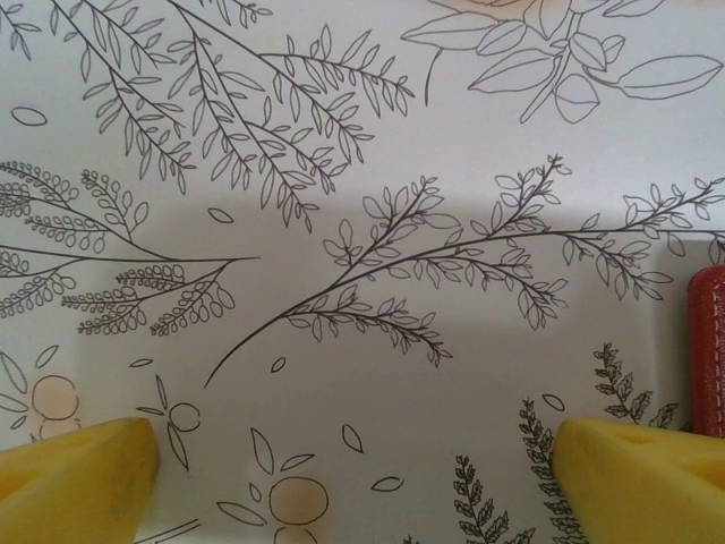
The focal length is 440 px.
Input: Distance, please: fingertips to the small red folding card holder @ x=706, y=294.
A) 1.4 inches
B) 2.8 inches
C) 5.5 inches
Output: B)
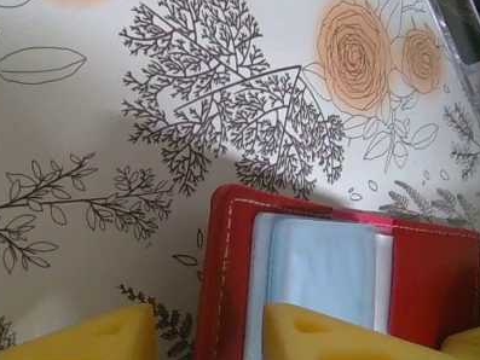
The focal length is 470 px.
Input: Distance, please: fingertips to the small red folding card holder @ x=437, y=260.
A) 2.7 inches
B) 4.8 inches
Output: B)
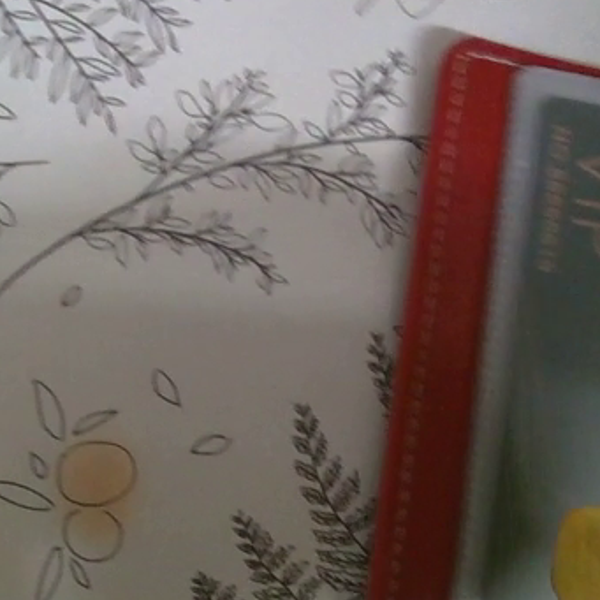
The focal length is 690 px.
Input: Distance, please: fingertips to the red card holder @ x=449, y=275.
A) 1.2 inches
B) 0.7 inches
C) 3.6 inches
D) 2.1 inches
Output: D)
